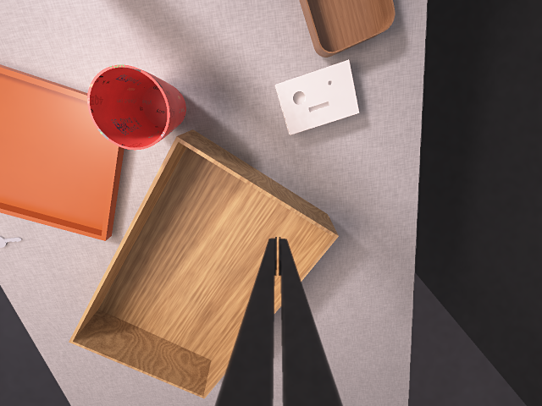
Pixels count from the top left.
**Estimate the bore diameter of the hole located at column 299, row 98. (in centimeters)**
about 1.7 cm

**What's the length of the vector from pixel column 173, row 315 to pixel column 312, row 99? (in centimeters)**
about 46.5 cm

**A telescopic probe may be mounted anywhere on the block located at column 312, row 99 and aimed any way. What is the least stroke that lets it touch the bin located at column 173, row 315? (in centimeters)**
about 7.5 cm

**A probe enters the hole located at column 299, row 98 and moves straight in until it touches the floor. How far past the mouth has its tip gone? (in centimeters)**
about 0.8 cm

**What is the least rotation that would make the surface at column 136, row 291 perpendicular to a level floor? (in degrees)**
about 90 degrees

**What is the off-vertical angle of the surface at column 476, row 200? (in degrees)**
about 0 degrees

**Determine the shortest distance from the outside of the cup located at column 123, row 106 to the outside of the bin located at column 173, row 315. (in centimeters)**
about 0.9 cm

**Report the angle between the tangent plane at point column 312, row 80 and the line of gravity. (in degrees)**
about 90 degrees

